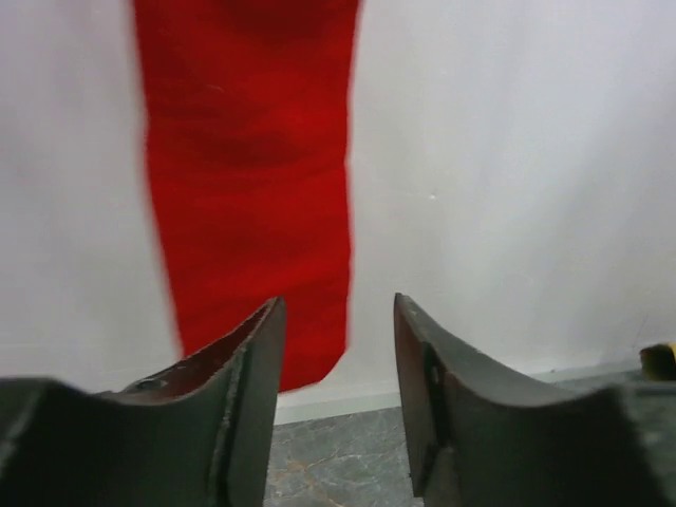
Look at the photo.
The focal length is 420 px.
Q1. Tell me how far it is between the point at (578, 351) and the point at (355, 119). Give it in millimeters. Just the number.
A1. 363

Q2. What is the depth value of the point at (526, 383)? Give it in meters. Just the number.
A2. 0.073

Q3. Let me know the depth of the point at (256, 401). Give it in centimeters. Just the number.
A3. 10.1

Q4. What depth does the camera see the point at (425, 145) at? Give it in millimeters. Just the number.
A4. 296

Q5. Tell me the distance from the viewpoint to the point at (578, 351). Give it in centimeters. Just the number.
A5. 45.2

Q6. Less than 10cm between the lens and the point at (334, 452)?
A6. No.

